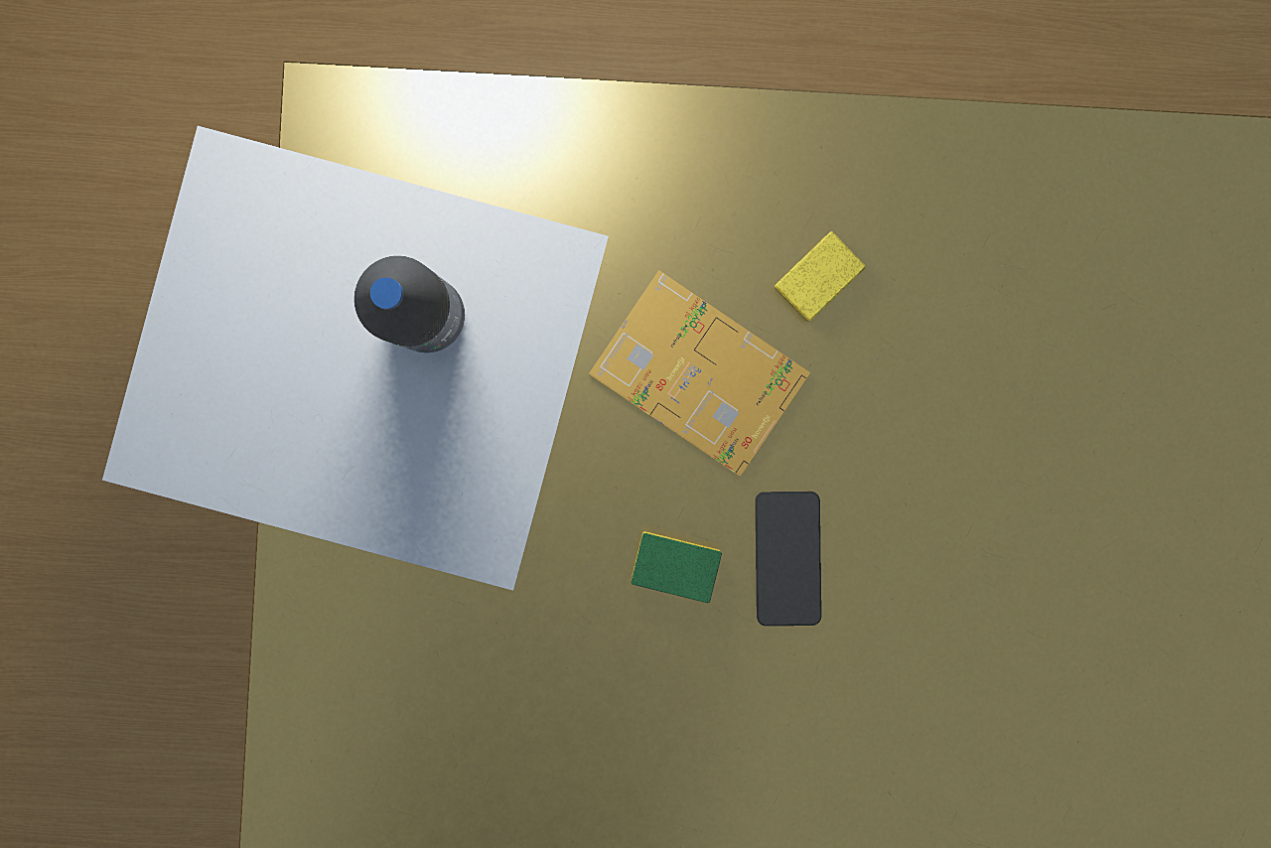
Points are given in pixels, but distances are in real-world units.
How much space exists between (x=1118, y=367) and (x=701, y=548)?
52.4 centimetres

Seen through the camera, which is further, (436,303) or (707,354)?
(707,354)

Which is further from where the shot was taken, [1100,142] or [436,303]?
[1100,142]

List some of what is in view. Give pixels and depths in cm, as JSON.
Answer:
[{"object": "book", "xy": [699, 373], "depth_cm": 187.9}, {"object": "phone", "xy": [787, 558], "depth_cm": 188.2}]

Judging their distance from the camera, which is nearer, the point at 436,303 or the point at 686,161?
the point at 436,303

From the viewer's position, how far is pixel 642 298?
73.99 inches

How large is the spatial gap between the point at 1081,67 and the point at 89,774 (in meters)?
2.06

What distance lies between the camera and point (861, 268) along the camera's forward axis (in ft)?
6.10

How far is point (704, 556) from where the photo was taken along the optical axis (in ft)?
6.10

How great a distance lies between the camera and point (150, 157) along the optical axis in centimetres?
278.2

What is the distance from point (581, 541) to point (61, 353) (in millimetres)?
1299

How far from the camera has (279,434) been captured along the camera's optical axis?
1.89 metres

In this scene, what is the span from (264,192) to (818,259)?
0.64 meters

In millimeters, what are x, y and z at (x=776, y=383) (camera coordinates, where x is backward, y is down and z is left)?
(-1879, -46, -161)

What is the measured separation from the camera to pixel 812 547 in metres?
1.88

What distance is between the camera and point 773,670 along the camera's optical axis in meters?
1.89

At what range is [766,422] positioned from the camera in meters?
1.88

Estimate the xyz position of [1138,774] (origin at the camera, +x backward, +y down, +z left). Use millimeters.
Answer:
(-1890, 403, -579)
